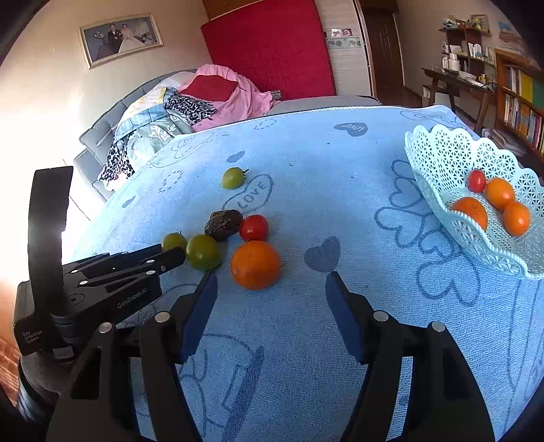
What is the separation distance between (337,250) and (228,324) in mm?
109

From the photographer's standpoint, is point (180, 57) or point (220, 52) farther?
point (220, 52)

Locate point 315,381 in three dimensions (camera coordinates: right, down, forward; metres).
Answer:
(0.030, 0.101, 0.103)

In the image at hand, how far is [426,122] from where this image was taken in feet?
0.916

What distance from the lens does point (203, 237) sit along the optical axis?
0.590ft

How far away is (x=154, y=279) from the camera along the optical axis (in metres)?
0.117

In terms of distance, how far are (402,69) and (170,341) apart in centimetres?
575.0

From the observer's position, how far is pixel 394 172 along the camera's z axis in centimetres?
21.7

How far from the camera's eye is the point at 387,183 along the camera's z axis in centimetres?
20.8

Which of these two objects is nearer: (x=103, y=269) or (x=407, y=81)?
(x=103, y=269)

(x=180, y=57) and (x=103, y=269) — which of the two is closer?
(x=103, y=269)

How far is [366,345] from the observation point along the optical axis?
0.060 meters

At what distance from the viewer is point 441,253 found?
13.1cm

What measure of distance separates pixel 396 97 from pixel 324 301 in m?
4.259

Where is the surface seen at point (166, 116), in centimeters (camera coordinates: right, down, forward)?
(-59.5, -61.5, 99.1)

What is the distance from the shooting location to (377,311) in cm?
7.4

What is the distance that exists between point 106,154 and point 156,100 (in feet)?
2.102

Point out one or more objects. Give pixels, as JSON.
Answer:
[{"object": "small red tomato", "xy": [476, 180]}]
